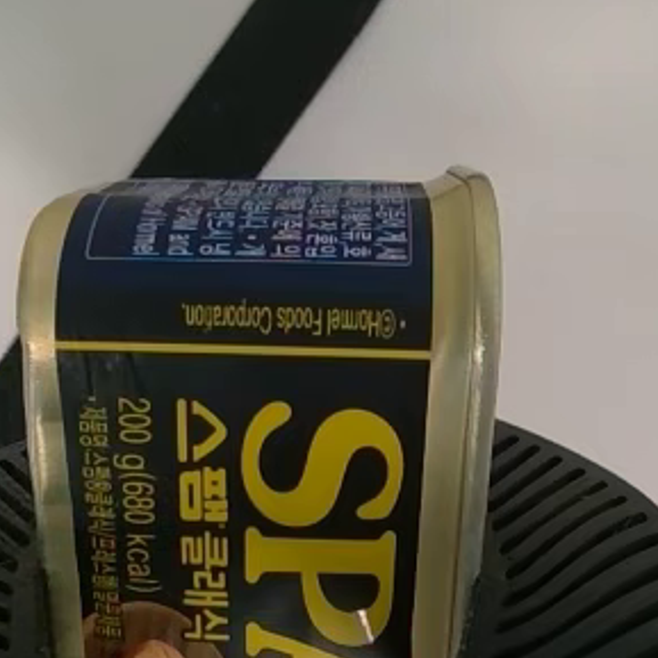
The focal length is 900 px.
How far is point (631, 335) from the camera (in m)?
0.242
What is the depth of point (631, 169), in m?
0.233
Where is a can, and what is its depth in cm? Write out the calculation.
Position in the image: (260, 358)
Opposite edges: (39, 527), (481, 527)
Size in the image = 481 - 39 = 442 px
Actual size: about 4.4 cm
Distance from the camera = focal length * actual size / size in the image = 900 * 4.4 / 442 = 9.0 cm
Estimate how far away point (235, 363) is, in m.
0.084
